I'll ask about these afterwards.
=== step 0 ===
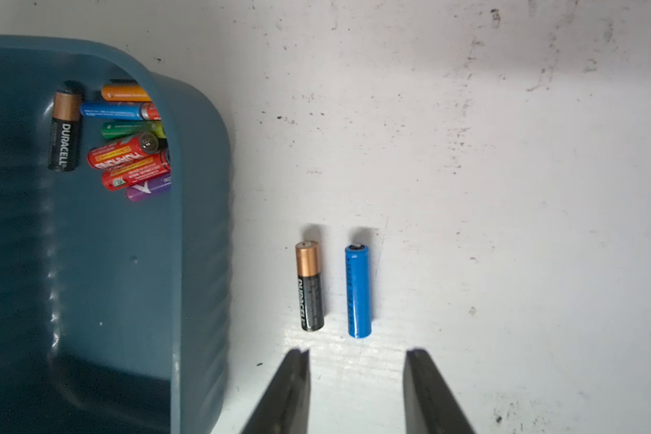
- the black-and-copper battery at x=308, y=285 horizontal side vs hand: left
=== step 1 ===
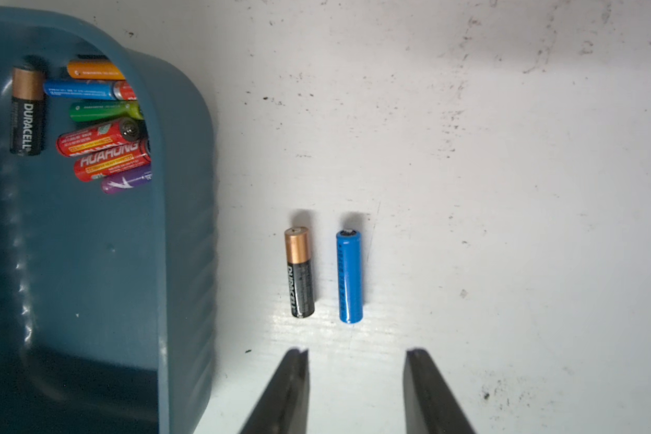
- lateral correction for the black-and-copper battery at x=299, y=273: left
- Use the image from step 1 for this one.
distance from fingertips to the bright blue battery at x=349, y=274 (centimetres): 9.9
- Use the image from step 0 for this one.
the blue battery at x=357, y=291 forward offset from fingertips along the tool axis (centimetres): 8.5
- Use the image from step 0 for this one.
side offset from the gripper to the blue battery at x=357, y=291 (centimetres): right by 0.5
